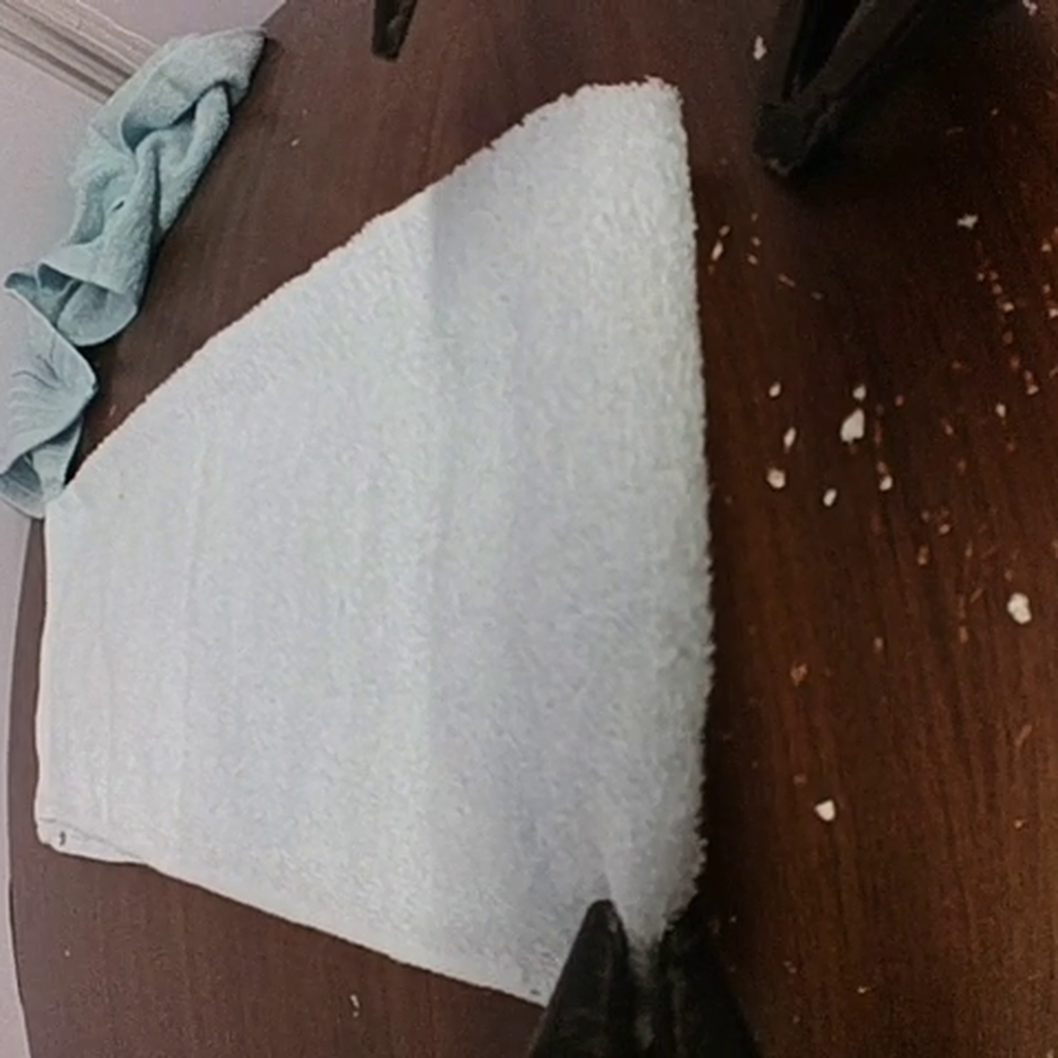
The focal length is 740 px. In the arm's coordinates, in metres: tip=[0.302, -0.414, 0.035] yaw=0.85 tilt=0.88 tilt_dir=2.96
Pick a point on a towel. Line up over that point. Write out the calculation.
Towel: at (375, 677)
Where the gripper would land: (715, 911)
Error right in the image ≈ -0.068 m
Error up in the image ≈ 0.041 m
Image right, in the arm's axes = (cos(yaw), sin(yaw)) = (cos(0.85), sin(0.85)) = (0.660, 0.751)
Image up, in the arm's axes = (-sin(yaw), cos(yaw)) = (-0.751, 0.660)
Move = error right × image right + error up × image up = -0.068 × (0.660, 0.751) + 0.041 × (-0.751, 0.660) = (-0.076, -0.024) m
Target = tip + move = (0.302, -0.414) + (-0.076, -0.024) = (0.226, -0.438) m
Length of the move = √((-0.076)² + (-0.024)²) = 0.080 m
Already lined up (within 0.02 m)? 0.080 ≥ 0.02, so no
